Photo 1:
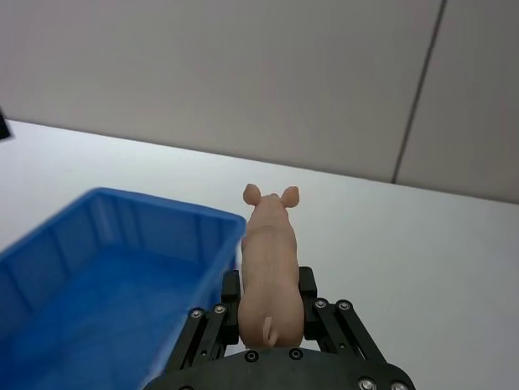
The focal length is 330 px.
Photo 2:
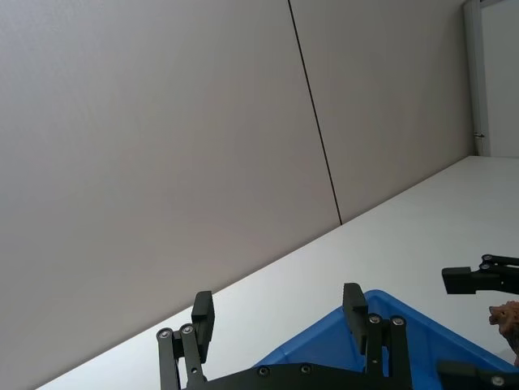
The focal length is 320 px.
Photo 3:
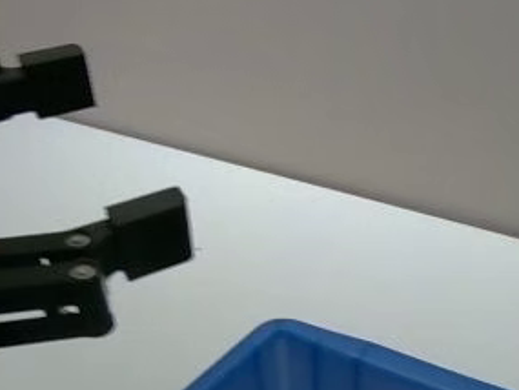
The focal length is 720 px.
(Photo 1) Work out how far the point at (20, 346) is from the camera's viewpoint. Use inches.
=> 10.7
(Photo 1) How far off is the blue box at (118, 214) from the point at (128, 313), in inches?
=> 4.3
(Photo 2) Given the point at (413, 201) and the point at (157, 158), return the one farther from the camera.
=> point at (413, 201)
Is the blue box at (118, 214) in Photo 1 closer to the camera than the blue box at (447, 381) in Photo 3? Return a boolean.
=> false
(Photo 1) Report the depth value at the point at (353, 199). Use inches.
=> 19.1
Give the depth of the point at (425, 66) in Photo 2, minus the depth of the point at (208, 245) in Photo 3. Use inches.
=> 4.4
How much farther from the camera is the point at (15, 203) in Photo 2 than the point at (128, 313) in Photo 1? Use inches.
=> 4.0
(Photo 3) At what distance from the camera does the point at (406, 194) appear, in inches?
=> 23.5
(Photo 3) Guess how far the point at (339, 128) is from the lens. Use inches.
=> 24.1
